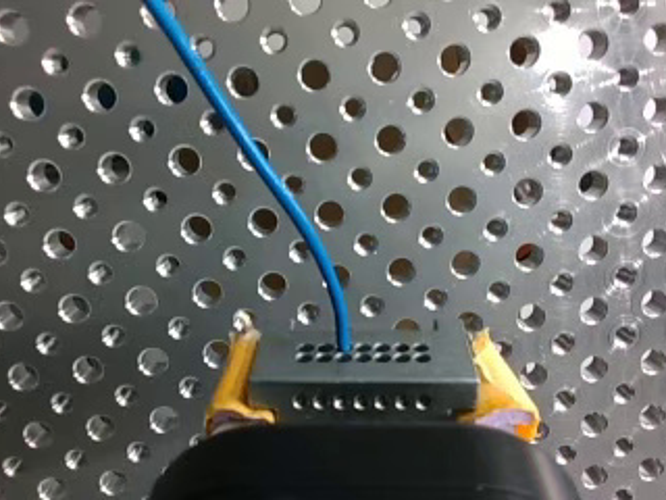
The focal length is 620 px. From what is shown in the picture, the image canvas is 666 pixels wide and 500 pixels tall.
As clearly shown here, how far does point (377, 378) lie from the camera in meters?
0.108

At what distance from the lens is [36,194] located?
0.185 meters

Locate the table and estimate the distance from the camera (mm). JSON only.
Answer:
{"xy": [612, 188], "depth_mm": 191}

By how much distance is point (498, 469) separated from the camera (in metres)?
0.076

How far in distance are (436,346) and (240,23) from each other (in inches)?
4.32

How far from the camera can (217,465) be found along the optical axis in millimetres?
77

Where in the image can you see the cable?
(267, 178)

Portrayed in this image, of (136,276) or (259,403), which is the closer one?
(259,403)

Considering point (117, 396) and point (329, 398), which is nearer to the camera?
point (329, 398)

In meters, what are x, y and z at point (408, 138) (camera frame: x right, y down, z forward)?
(0.022, -0.033, 0.185)

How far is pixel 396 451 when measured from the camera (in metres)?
0.078

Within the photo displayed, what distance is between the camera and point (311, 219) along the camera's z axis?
0.622ft

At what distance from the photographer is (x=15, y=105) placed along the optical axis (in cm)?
18.0

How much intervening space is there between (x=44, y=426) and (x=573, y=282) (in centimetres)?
17.4

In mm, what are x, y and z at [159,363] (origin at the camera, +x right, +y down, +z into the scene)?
(-55, 36, 199)

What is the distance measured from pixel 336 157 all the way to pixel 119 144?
62mm

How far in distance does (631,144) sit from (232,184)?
0.121 m

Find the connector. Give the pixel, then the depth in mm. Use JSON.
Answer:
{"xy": [365, 378], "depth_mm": 108}

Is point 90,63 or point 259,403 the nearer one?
point 259,403

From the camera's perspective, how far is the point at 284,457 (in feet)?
0.254
